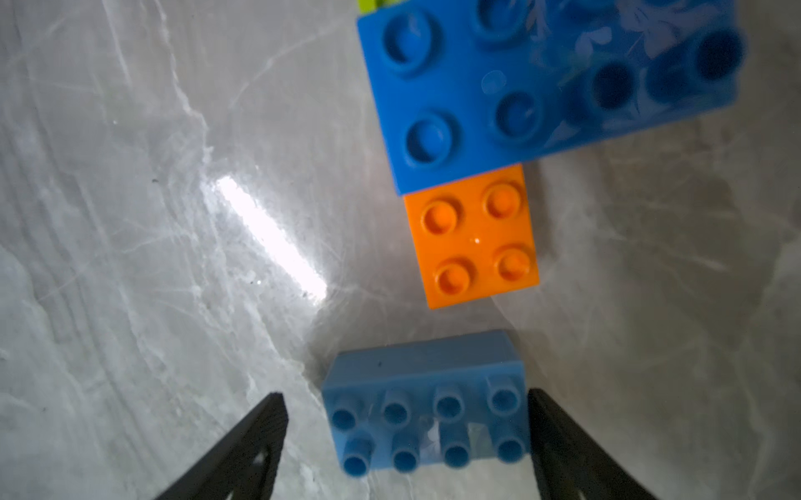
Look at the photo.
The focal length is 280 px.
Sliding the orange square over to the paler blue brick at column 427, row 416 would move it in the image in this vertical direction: down.
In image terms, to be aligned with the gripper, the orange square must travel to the left.
